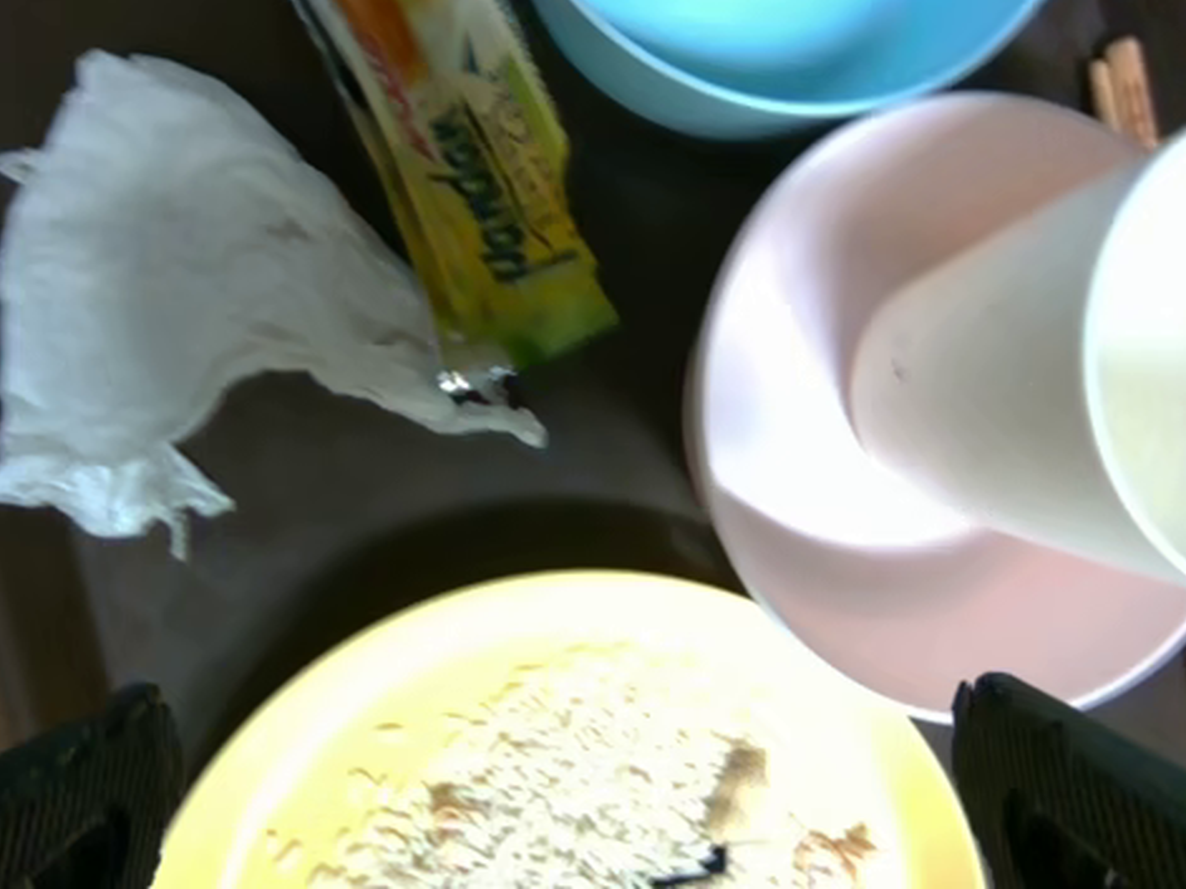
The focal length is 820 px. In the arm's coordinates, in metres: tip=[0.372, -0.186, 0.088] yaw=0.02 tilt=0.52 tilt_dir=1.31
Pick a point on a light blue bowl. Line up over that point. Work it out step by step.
Light blue bowl: at (955, 21)
Spot straight below the gripper: (493, 612)
Offset right in the image: about 0.095 m
Offset up in the image: about 0.125 m
Image right, in the arm's axes = (cos(yaw), sin(yaw)) = (cos(0.02), sin(0.02)) = (1.000, 0.020)
Image up, in the arm's axes = (-sin(yaw), cos(yaw)) = (-0.020, 1.000)
Move = offset right * image right + offset up * image up = 0.095 * (1.000, 0.020) + 0.125 * (-0.020, 1.000) = (0.092, 0.127) m
New position = tip + move = (0.372, -0.186) + (0.092, 0.127) = (0.464, -0.059) m
Distance to move = sqrt(0.092^2 + 0.127^2) = 0.157 m
Lined up already (within 0.02 m)? 0.157 >= 0.02, so no
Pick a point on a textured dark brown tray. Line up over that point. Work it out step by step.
Textured dark brown tray: at (389, 515)
Spot straight below the gripper: (493, 612)
Offset right in the image: about -0.022 m
Offset up in the image: about 0.019 m
Image right, in the arm's axes = (cos(yaw), sin(yaw)) = (cos(0.02), sin(0.02)) = (1.000, 0.020)
Image up, in the arm's axes = (-sin(yaw), cos(yaw)) = (-0.020, 1.000)
Move = offset right * image right + offset up * image up = -0.022 * (1.000, 0.020) + 0.019 * (-0.020, 1.000) = (-0.022, 0.019) m
New position = tip + move = (0.372, -0.186) + (-0.022, 0.019) = (0.350, -0.167) m
Distance to move = sqrt((-0.022)^2 + 0.019^2) = 0.029 m
Lined up already (within 0.02 m)? 0.029 >= 0.02, so no
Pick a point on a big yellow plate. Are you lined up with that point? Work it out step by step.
Big yellow plate: at (273, 804)
Spot straight below the gripper: (493, 612)
Offset right in the image: about -0.046 m
Offset up in the image: about -0.042 m
Image right, in the arm's axes = (cos(yaw), sin(yaw)) = (cos(0.02), sin(0.02)) = (1.000, 0.020)
Image up, in the arm's axes = (-sin(yaw), cos(yaw)) = (-0.020, 1.000)
Move = offset right * image right + offset up * image up = -0.046 * (1.000, 0.020) + (-0.042) * (-0.020, 1.000) = (-0.045, -0.043) m
New position = tip + move = (0.372, -0.186) + (-0.045, -0.043) = (0.327, -0.229) m
Distance to move = sqrt((-0.045)^2 + (-0.043)^2) = 0.062 m
Lined up (within 0.02 m)? 0.062 >= 0.02, so no
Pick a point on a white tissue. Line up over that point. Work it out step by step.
White tissue: at (192, 268)
Spot straight below the gripper: (493, 612)
Offset right in the image: about -0.059 m
Offset up in the image: about 0.068 m
Image right, in the arm's axes = (cos(yaw), sin(yaw)) = (cos(0.02), sin(0.02)) = (1.000, 0.020)
Image up, in the arm's axes = (-sin(yaw), cos(yaw)) = (-0.020, 1.000)
Move = offset right * image right + offset up * image up = -0.059 * (1.000, 0.020) + 0.068 * (-0.020, 1.000) = (-0.060, 0.067) m
New position = tip + move = (0.372, -0.186) + (-0.060, 0.067) = (0.312, -0.119) m
Distance to move = sqrt((-0.060)^2 + 0.067^2) = 0.090 m
Lined up already (within 0.02 m)? 0.090 >= 0.02, so no
